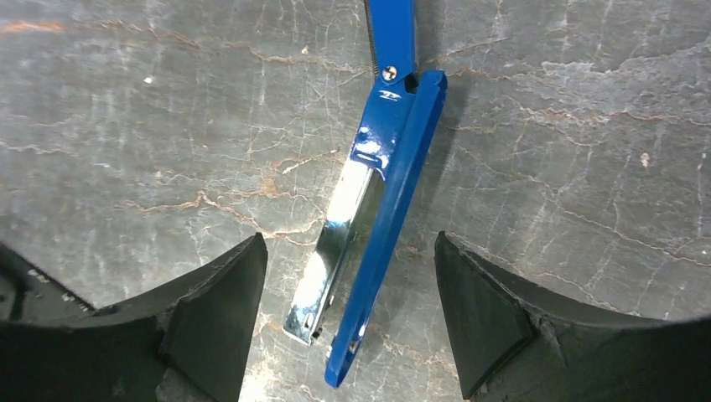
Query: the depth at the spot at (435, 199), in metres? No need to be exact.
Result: Approx. 0.18 metres.
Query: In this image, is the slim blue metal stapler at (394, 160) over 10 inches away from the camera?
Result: Nope.
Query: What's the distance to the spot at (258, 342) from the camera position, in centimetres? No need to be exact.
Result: Approx. 22 centimetres.
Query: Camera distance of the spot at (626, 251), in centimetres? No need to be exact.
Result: Approx. 16 centimetres.
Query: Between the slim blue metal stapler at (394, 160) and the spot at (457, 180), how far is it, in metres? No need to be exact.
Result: Approx. 0.04 metres.
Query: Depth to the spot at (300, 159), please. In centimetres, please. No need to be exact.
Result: Approx. 20 centimetres.
